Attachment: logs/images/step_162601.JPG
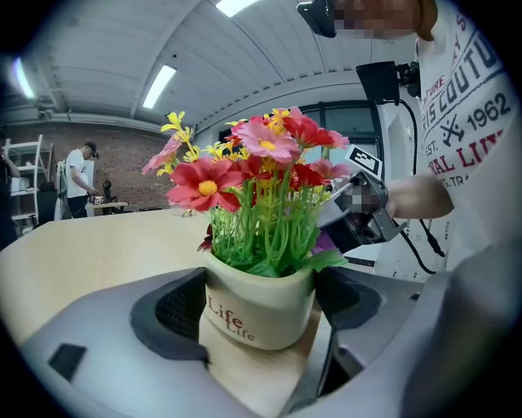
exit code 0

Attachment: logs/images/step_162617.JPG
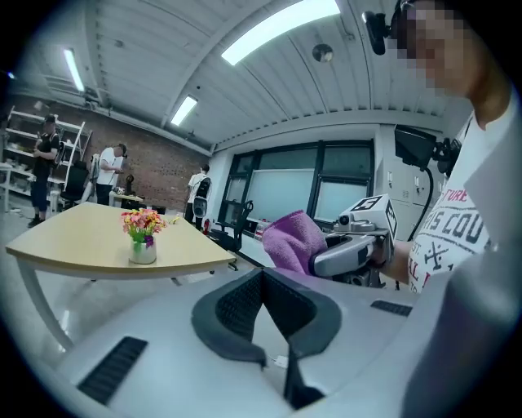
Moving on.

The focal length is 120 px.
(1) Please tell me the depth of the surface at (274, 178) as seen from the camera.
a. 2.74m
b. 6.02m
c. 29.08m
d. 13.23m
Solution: a. 2.74m
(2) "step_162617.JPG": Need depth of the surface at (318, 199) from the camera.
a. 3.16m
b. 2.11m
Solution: b. 2.11m
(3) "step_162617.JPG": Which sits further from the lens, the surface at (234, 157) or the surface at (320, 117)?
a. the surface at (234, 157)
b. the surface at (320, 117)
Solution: a. the surface at (234, 157)
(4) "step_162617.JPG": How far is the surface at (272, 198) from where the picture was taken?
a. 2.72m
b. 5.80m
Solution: a. 2.72m
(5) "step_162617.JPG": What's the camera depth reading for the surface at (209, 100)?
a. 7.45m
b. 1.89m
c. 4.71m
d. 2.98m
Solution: b. 1.89m
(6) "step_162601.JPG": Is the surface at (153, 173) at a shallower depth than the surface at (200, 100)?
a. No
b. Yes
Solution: a. No
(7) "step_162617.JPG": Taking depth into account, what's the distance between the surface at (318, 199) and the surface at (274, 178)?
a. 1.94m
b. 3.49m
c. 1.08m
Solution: c. 1.08m
